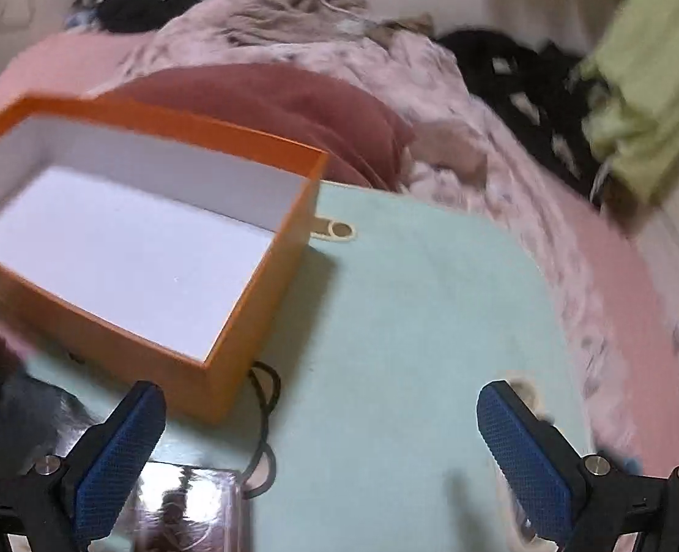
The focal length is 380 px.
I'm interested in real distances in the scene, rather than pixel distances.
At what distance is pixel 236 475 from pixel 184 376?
4.8 centimetres

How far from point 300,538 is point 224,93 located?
1.089ft

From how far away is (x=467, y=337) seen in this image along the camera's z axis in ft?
0.661

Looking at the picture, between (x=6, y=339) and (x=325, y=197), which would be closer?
(x=6, y=339)

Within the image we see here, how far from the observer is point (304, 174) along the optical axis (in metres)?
0.199

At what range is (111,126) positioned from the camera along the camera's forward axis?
0.657 feet

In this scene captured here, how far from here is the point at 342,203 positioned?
264 millimetres

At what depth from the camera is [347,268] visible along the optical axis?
22.4cm

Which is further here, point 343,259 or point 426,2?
point 426,2

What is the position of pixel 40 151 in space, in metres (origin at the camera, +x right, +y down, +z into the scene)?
(-0.232, -0.098, 0.213)

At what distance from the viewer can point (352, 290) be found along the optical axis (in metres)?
0.213

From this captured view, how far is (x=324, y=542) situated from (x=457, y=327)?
13.3 cm

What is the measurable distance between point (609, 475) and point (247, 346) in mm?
139

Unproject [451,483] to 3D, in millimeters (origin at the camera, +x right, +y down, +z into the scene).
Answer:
(52, 94, 148)

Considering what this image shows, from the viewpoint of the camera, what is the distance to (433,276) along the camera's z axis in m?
0.229

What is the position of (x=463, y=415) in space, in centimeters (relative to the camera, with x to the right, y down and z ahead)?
(6.2, 6.9, 17.1)

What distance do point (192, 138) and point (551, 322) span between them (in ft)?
0.825

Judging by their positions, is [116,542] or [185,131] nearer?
[116,542]

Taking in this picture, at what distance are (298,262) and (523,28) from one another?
1.120m

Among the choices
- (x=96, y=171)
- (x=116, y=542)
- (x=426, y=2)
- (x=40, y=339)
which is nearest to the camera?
(x=116, y=542)

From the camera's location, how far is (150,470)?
12.1 cm

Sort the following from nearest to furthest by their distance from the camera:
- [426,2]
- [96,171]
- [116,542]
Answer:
[116,542], [96,171], [426,2]

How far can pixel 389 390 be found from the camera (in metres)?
0.176
